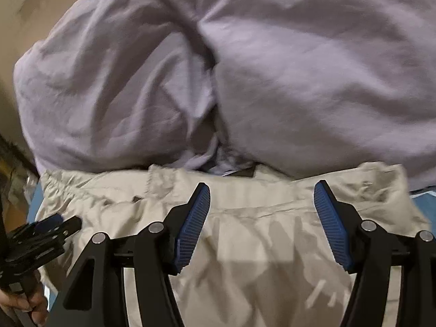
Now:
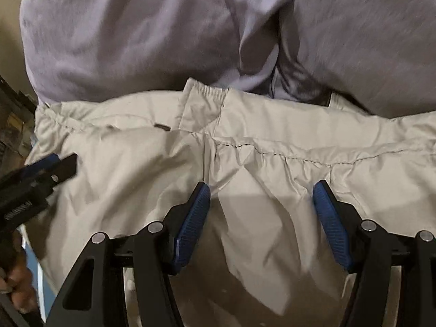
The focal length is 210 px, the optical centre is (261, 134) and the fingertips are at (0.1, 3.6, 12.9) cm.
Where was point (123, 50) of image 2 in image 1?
[109, 139]
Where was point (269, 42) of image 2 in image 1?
[209, 131]
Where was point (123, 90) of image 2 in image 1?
[110, 166]
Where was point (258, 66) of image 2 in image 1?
[205, 148]
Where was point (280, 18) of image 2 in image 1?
[213, 115]
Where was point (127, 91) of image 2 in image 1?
[113, 168]
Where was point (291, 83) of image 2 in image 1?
[230, 158]
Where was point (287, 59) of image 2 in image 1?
[223, 143]
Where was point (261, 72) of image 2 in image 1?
[207, 152]
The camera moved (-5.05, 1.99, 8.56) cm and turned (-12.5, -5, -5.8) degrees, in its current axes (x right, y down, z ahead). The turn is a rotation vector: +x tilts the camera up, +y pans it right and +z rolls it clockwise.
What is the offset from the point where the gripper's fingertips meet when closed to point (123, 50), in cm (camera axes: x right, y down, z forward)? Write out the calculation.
Match in image 1: (109, 139)
Lens distortion: too large to triangulate
Estimated depth: about 17.3 cm
Right of the camera: about -14.6 cm
Down from the camera: about -8.9 cm
From the fingertips = (right, down, depth) - fingertips = (-14.6, -8.9, 17.3) - (0.1, 3.6, 12.9) = (-14.7, -12.5, 4.4) cm
Between the fingers? no
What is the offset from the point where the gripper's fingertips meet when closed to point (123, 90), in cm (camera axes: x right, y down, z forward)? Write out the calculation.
Match in image 1: (110, 166)
Lens distortion: too large to triangulate
Estimated depth: about 22.7 cm
Right of the camera: about -18.1 cm
Down from the camera: about -5.8 cm
From the fingertips = (right, down, depth) - fingertips = (-18.1, -5.8, 22.7) - (0.1, 3.6, 12.9) = (-18.2, -9.4, 9.8) cm
Between the fingers? no
